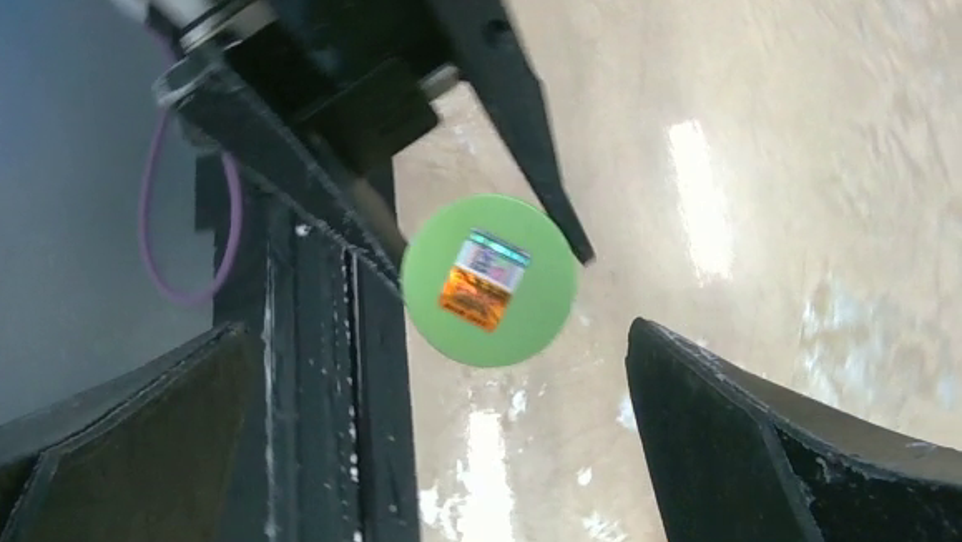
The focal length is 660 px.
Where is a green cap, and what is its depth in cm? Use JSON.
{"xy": [490, 270], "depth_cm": 18.4}
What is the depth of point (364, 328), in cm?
46.4
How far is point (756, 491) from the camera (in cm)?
8.9
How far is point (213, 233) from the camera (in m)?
0.513
